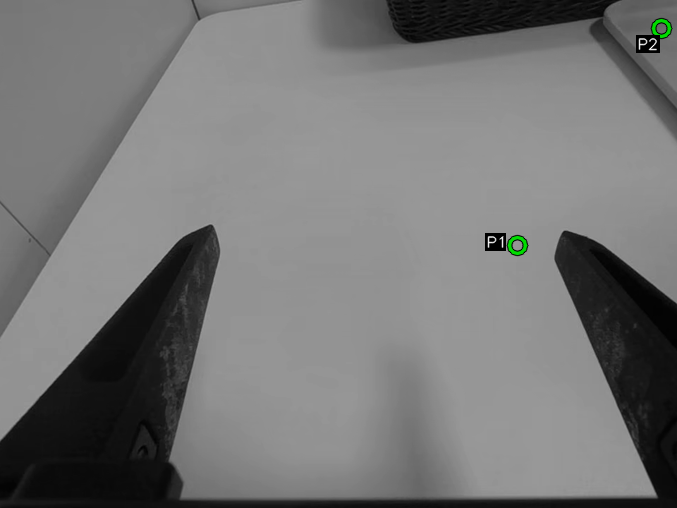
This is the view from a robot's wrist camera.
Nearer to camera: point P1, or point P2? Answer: point P1
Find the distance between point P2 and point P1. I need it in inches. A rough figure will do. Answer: 11
